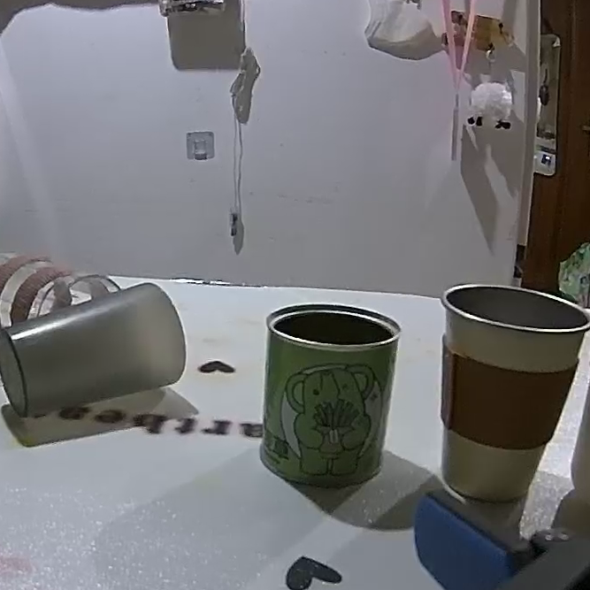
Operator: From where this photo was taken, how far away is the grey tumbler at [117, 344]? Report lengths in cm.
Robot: roughly 41.8 centimeters
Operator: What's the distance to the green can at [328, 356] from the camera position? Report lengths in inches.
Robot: roughly 12.7 inches
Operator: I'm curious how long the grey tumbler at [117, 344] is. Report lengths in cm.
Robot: roughly 12.3 centimeters
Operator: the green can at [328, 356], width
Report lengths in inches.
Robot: roughly 2.6 inches
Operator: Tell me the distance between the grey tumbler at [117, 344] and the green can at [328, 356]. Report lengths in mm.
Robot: roughly 151 millimeters
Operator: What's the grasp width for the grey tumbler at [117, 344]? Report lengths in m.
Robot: roughly 0.064 meters
